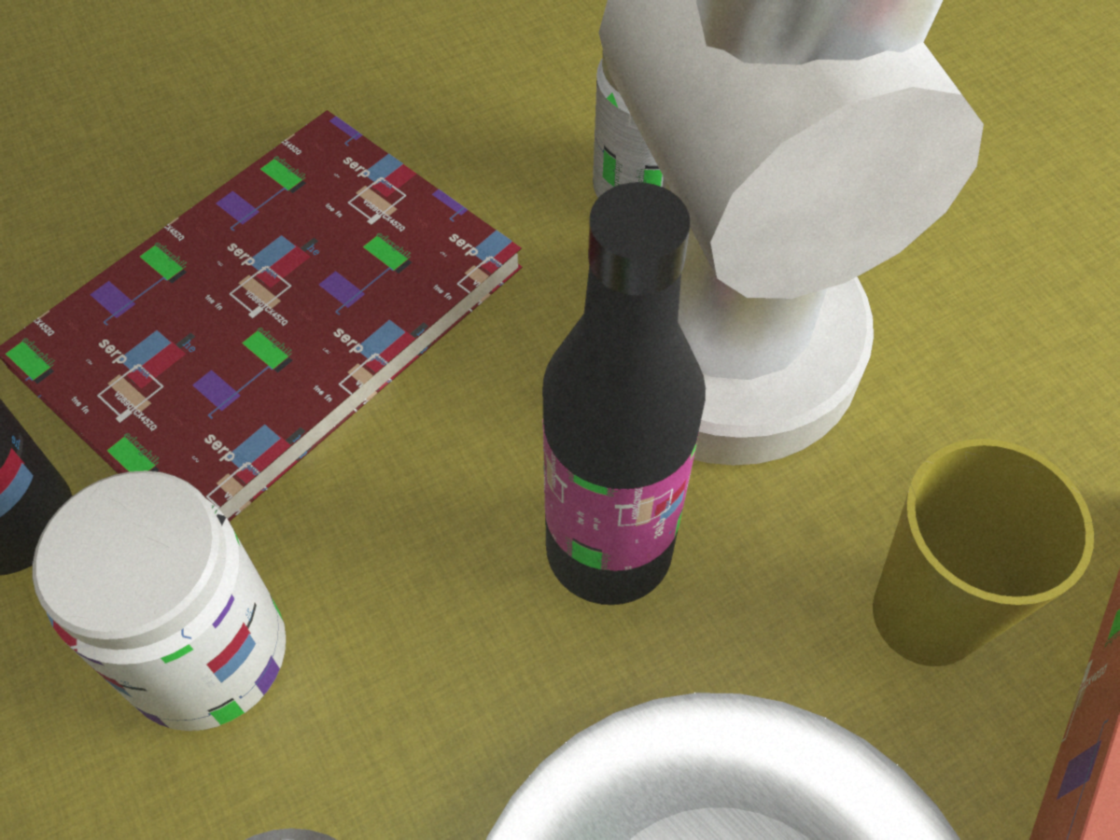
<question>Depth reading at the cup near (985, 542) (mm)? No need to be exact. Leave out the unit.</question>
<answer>495</answer>
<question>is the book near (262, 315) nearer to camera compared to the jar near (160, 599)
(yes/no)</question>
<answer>no</answer>
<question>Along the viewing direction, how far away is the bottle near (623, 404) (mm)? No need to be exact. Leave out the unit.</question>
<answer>387</answer>
